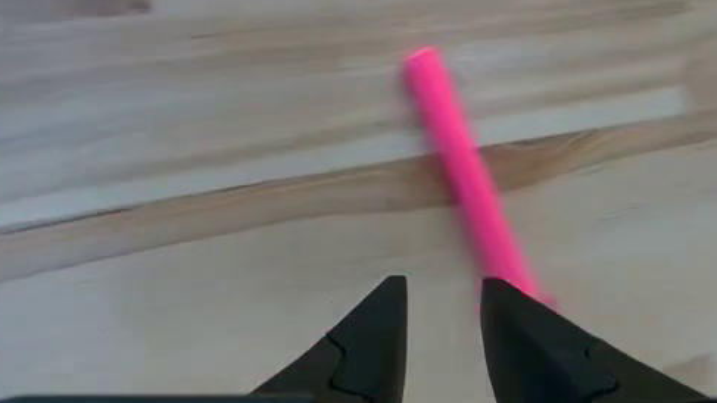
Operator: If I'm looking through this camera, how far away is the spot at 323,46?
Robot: 12.5 cm.
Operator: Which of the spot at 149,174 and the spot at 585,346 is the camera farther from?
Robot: The spot at 149,174.
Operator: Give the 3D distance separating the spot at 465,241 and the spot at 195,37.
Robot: 9.1 cm.
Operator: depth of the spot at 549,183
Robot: 14.3 cm.
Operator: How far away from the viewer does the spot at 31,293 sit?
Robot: 12.6 cm.
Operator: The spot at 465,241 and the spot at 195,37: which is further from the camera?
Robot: The spot at 465,241.
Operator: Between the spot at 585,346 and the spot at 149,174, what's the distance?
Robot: 10.7 cm.
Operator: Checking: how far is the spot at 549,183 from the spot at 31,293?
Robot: 14.5 cm.
